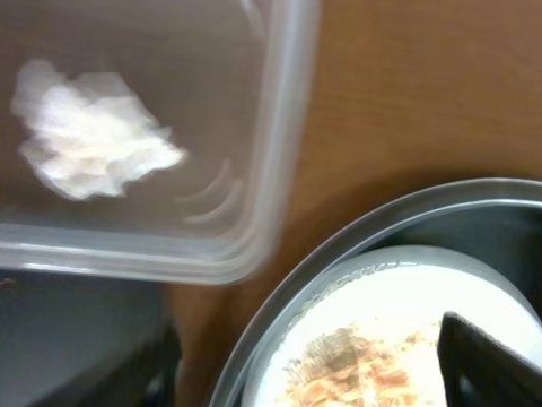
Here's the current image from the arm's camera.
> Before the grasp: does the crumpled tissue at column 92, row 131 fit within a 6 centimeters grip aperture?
No.
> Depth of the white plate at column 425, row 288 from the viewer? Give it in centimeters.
21.1
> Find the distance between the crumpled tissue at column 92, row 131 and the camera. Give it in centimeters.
20.1
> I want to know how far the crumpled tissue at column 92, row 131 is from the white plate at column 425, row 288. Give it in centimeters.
20.7
